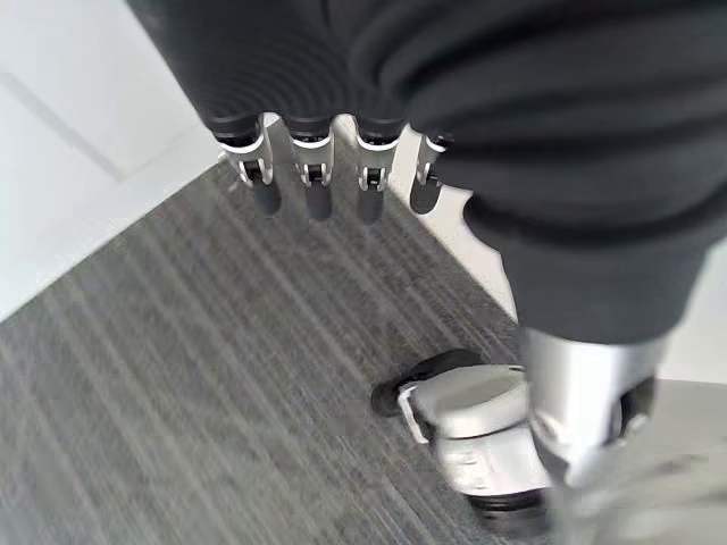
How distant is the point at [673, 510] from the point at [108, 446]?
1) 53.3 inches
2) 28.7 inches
2

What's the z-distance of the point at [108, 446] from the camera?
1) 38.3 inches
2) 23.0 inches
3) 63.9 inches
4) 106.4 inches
2

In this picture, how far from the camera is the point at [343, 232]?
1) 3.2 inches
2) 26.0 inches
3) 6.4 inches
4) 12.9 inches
2

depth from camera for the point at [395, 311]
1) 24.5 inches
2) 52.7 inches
1

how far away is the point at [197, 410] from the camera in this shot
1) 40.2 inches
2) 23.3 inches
2

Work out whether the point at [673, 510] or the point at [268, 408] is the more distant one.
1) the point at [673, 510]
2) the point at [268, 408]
2

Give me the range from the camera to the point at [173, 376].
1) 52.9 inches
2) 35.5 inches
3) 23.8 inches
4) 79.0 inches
3

